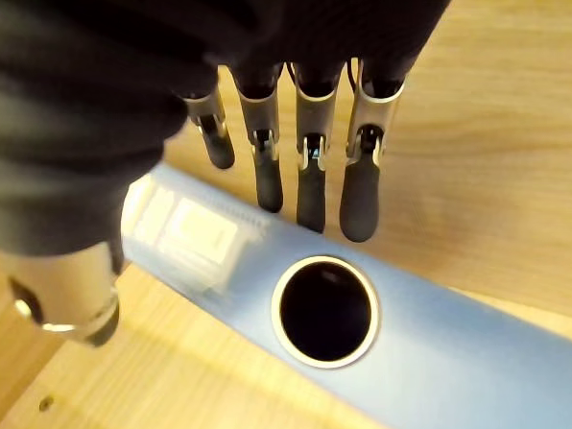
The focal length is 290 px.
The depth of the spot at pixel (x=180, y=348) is 32 centimetres.
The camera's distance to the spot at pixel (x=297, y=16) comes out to 5 centimetres.
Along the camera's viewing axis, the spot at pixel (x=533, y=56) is 11 centimetres out.
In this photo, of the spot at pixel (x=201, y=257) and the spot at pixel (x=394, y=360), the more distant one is the spot at pixel (x=201, y=257).
